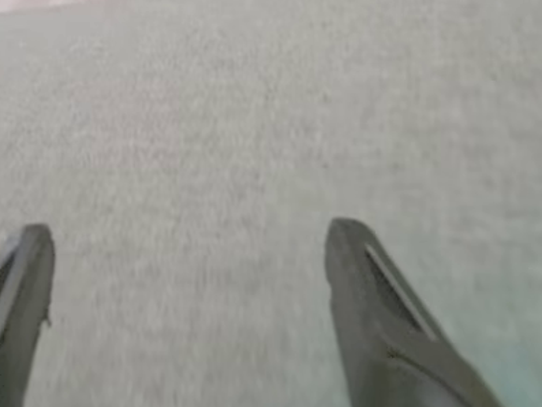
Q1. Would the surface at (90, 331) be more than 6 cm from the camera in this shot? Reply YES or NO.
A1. YES.

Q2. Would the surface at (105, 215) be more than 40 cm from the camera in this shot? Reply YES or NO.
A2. NO.

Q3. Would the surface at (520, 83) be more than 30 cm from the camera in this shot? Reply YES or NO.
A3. NO.

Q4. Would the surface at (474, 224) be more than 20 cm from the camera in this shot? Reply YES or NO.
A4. NO.

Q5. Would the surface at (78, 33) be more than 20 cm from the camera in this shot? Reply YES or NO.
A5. YES.

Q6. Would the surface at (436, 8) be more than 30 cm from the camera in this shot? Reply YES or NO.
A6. NO.

